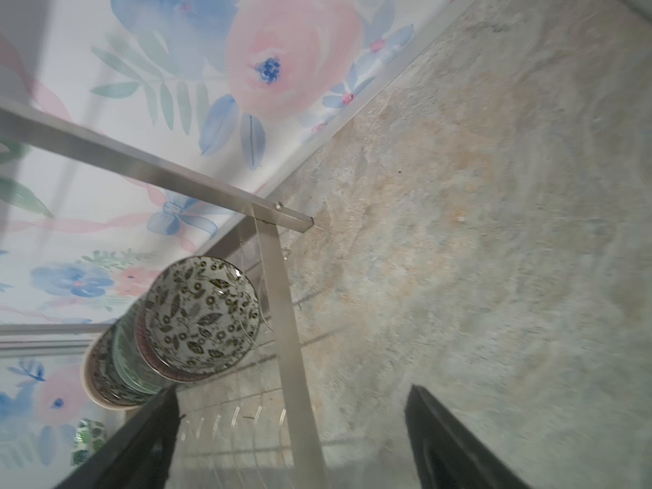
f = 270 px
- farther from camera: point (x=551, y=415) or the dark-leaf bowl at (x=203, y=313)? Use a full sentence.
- Of point (x=551, y=415) and the dark-leaf bowl at (x=203, y=313), the more remote from the camera is the dark-leaf bowl at (x=203, y=313).
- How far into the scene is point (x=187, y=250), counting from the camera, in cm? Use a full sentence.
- Point (x=187, y=250) is at a depth of 51.6 cm.
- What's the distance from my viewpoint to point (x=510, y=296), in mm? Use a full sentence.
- Point (x=510, y=296) appears at a camera distance of 199 mm.
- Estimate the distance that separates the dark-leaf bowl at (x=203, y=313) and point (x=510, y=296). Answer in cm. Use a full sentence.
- distance from the dark-leaf bowl at (x=203, y=313) to point (x=510, y=296) is roughly 29.1 cm
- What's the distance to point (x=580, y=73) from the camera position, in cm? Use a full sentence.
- From the lens, point (x=580, y=73) is about 20.0 cm away.
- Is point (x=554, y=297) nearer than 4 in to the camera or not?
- No
